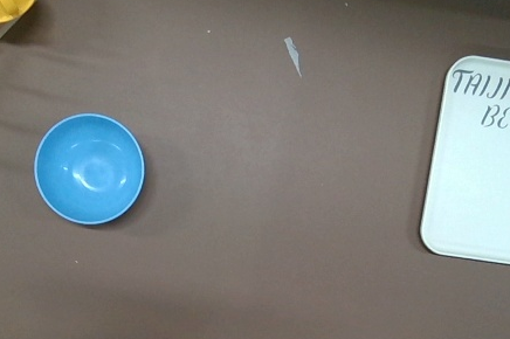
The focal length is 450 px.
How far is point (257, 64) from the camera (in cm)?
59.6
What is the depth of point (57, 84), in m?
0.60
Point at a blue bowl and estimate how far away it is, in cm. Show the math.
Location: (89, 166)
Opposite edges: (34, 168), (144, 168)
Apparent span = 144 - 34 = 110 px
Physical span ≈ 13.5 cm
Depth = focal length × physical span / apparent span = 450 × 13.5 / 110 = 55.2 cm
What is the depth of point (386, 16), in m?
0.59
